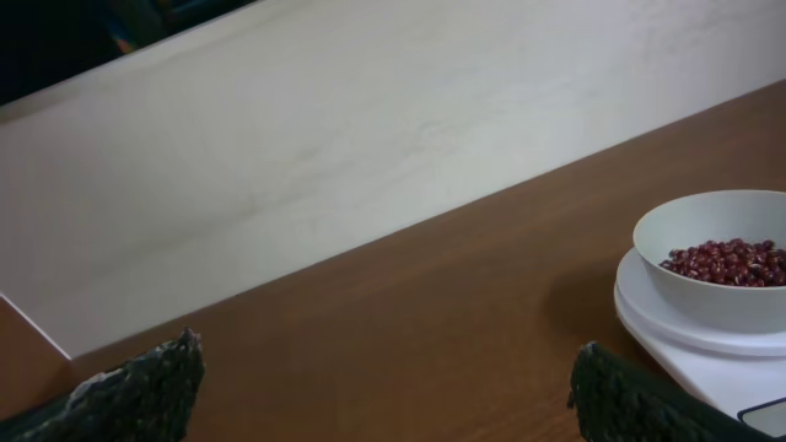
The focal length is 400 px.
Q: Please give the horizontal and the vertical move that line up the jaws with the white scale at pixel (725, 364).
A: Aligning the claw with the white scale at pixel (725, 364) in the gripper frame takes 8.6 inches to the right and 5.0 inches down.
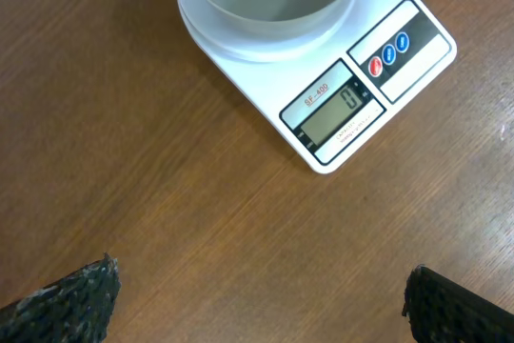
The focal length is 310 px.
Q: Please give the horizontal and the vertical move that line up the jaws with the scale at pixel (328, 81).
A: Aligning the claw with the scale at pixel (328, 81) in the gripper frame takes 1.9 inches to the right and 1.2 inches up.
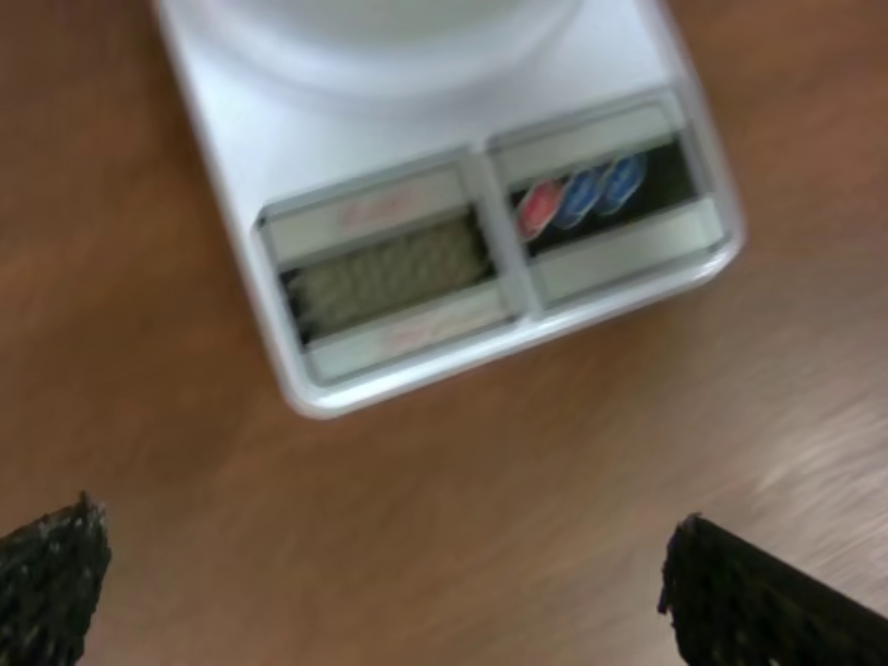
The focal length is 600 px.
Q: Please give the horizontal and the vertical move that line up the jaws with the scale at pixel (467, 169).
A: Aligning the claw with the scale at pixel (467, 169) in the gripper frame takes 0.9 inches to the right and 1.4 inches up.
